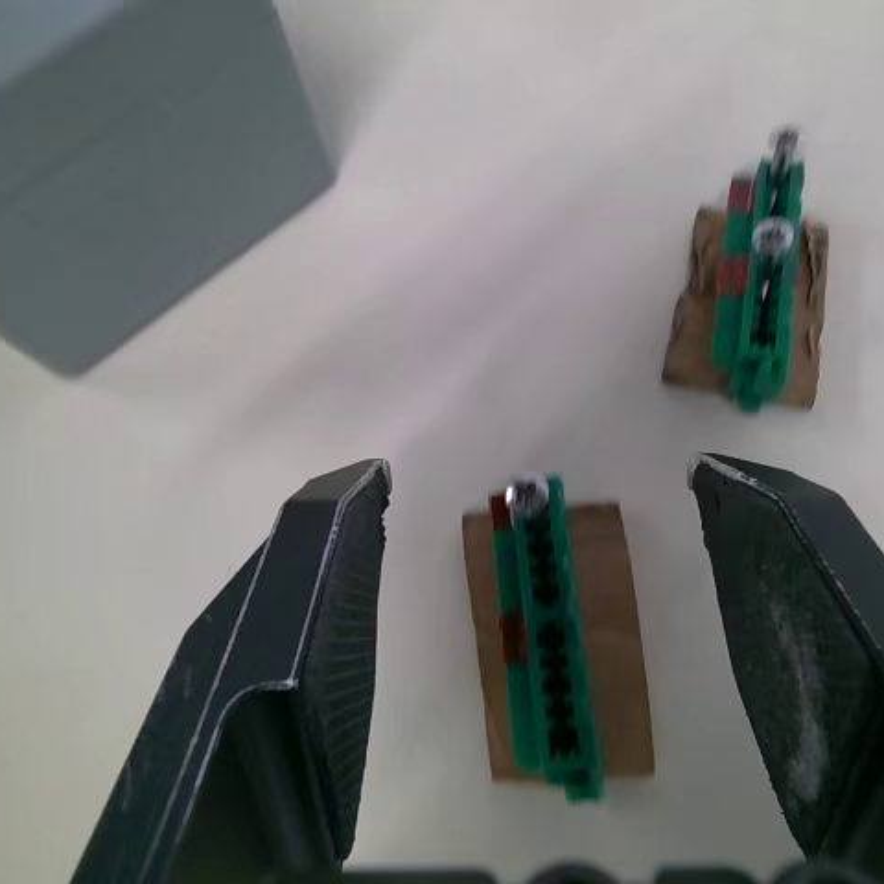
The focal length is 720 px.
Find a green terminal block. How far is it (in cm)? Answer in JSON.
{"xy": [557, 744], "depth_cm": 10.3}
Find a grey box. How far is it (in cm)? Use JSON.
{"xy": [91, 151], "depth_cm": 11.5}
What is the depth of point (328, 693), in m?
0.07
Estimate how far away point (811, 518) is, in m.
0.07
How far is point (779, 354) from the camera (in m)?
0.12
